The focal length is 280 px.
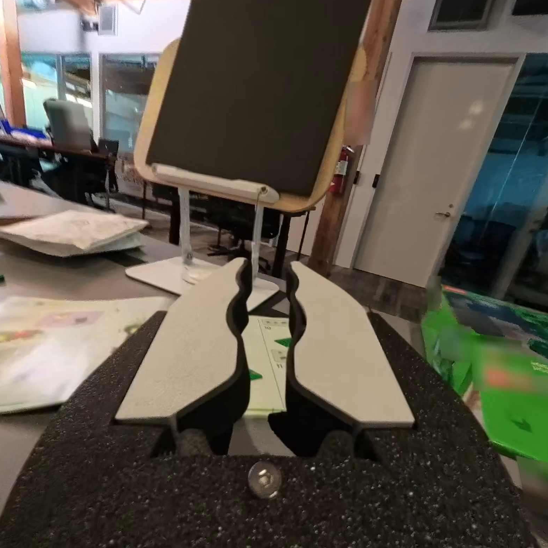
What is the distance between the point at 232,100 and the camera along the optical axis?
0.42 metres

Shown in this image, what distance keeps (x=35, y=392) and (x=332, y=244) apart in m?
2.46

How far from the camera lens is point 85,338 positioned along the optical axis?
0.855ft

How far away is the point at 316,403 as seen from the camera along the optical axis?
6.6 cm

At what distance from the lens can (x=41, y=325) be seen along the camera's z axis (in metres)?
0.28

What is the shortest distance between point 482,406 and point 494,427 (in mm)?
16

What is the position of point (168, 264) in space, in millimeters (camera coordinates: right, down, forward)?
(-198, -18, 522)

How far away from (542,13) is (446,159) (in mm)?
1305

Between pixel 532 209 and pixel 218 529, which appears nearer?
pixel 218 529

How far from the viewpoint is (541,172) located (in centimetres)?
300.8

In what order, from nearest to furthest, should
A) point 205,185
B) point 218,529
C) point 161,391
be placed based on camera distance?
point 218,529 < point 161,391 < point 205,185

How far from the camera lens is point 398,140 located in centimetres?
336.9

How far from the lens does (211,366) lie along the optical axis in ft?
0.24

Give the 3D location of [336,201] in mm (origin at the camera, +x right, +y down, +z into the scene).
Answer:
(519, -606, 2418)

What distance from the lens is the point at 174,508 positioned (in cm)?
4.4

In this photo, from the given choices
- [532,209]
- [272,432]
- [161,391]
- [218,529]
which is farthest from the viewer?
[532,209]

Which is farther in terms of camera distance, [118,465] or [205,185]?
[205,185]

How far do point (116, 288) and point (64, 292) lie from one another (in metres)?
0.06

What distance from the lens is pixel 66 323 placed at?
0.29 meters

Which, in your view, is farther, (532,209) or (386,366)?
(532,209)

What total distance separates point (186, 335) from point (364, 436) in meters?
0.05

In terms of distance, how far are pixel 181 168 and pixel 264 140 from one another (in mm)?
136

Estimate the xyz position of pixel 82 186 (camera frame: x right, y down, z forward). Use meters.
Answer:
(-2.094, -0.950, 3.070)
